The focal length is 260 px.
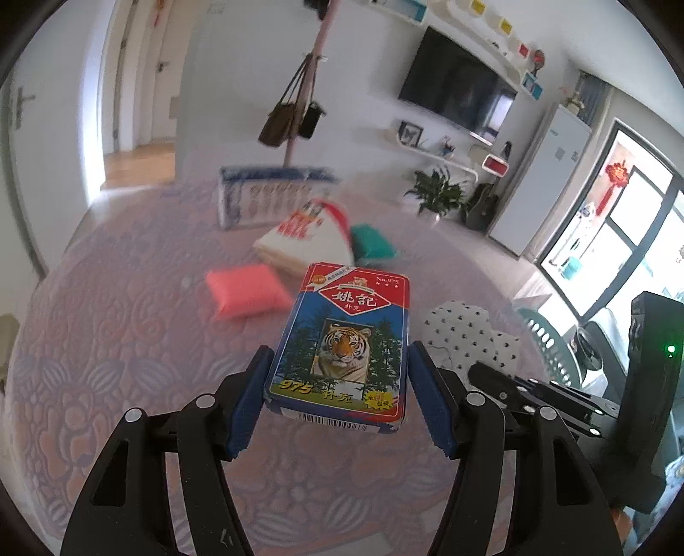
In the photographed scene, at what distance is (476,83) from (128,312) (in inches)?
88.54

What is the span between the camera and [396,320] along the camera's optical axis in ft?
0.41

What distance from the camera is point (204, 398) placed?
0.235 feet

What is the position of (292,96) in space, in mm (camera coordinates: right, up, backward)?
(-263, 991, -1125)

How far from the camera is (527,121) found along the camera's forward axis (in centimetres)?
172.3

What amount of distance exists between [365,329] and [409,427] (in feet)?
0.33

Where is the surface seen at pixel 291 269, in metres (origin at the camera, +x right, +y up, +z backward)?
(-0.045, 0.012, -0.228)

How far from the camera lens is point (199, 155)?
4.329 feet

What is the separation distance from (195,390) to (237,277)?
8.9 cm

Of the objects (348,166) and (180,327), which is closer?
(180,327)

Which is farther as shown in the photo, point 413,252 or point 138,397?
point 413,252

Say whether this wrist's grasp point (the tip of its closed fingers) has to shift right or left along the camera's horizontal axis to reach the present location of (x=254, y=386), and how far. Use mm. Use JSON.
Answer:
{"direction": "left", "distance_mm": 32}

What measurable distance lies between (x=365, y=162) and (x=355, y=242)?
1689mm

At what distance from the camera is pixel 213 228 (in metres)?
0.25

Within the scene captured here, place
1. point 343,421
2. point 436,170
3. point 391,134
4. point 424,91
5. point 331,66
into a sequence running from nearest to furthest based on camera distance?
1. point 343,421
2. point 331,66
3. point 424,91
4. point 391,134
5. point 436,170

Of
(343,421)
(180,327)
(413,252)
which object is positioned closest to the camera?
(343,421)

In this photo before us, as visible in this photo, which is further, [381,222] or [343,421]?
[381,222]

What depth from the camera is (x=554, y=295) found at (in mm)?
2180

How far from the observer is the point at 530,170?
186.1 centimetres

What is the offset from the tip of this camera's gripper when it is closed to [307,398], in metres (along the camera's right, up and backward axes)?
(-0.013, -0.009, 0.037)

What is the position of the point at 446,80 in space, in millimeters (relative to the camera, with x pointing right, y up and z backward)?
(721, 1398, -1309)

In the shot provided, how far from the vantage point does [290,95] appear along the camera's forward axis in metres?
1.12

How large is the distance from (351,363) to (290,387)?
0.03 meters

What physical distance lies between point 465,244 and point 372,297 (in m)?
2.30

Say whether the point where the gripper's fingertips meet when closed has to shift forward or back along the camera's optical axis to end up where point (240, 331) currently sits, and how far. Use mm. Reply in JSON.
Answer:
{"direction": "forward", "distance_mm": 52}

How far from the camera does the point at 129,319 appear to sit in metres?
0.15

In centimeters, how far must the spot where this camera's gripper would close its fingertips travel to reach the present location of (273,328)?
8.1
